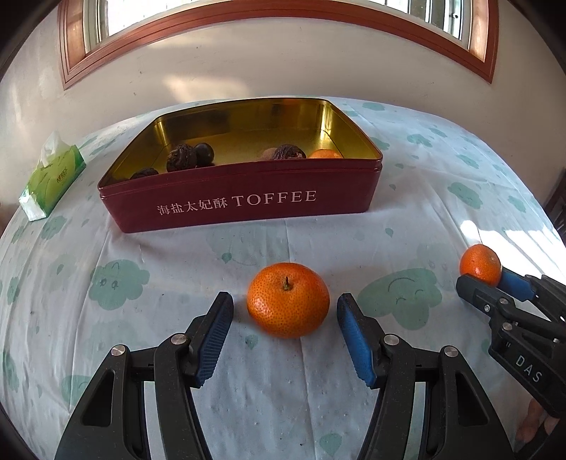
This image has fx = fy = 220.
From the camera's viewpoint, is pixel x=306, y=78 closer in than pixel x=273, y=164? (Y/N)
N

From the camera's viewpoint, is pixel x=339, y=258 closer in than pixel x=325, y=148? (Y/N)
Y

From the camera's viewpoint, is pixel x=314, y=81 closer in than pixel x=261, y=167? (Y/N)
N

